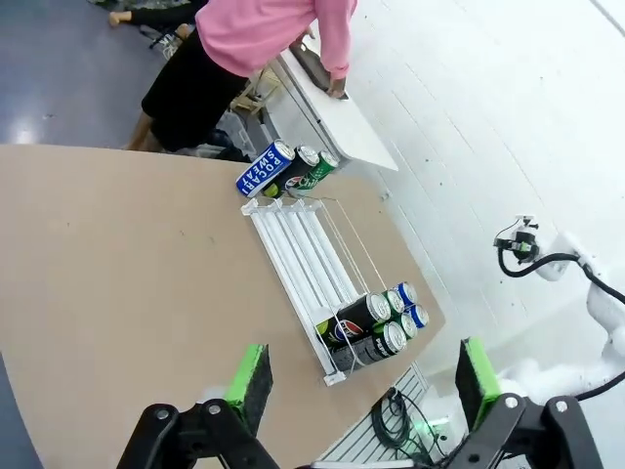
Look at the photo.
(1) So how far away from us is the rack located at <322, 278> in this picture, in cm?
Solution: 74.9 centimetres
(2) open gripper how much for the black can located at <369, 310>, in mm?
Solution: 56 millimetres
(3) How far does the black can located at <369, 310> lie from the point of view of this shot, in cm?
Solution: 56.3 centimetres
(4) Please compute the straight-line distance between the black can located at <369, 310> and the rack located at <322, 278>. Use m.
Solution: 0.201 metres
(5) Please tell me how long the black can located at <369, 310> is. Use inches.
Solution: 5.3 inches
